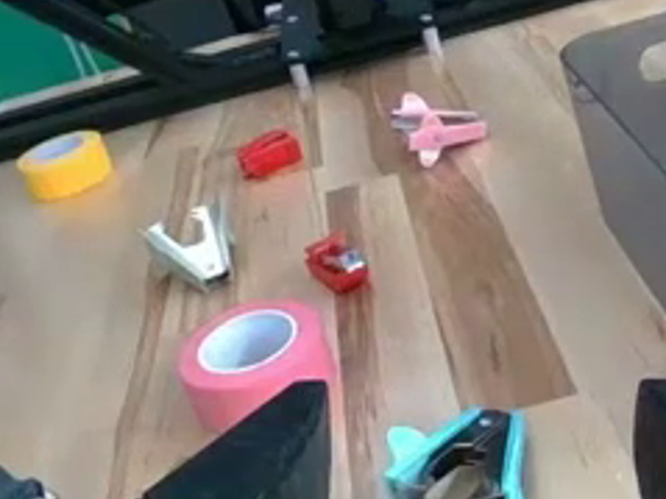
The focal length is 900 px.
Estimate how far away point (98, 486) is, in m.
0.355
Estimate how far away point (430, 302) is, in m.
0.410
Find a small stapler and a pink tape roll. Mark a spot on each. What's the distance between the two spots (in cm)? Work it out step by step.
Small stapler: pixel (483, 441), depth ≈ 30.6 cm
Pink tape roll: pixel (260, 352), depth ≈ 38.4 cm
Gap in the image plane ≈ 9.1 cm
Depth gap = 38.4 - 30.6 = 7.8 cm
Distance = √(gap in the image plane² + depth gap²) = √(9.1² + 7.8²) = 12.0 cm
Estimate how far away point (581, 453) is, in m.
0.309
